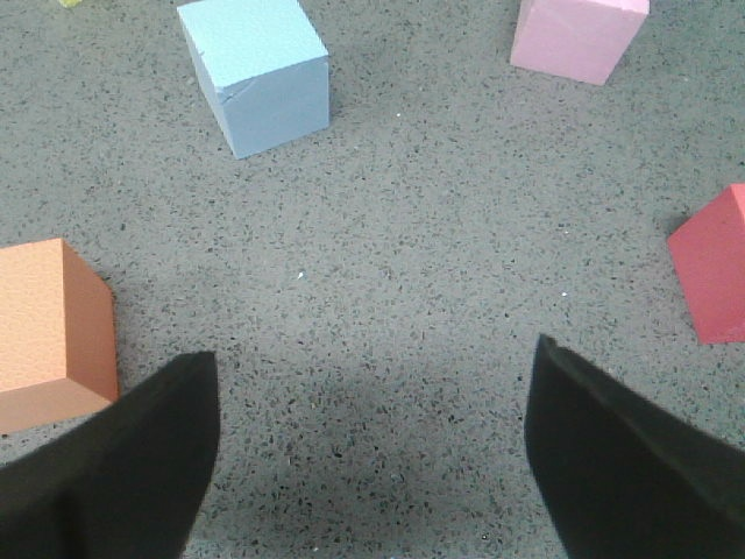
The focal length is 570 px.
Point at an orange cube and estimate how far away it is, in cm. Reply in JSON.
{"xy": [58, 344], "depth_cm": 21.9}
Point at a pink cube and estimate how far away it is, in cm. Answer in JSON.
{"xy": [575, 40], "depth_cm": 34.7}
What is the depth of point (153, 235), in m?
0.31
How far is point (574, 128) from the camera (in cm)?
35.8
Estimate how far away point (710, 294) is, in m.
0.29
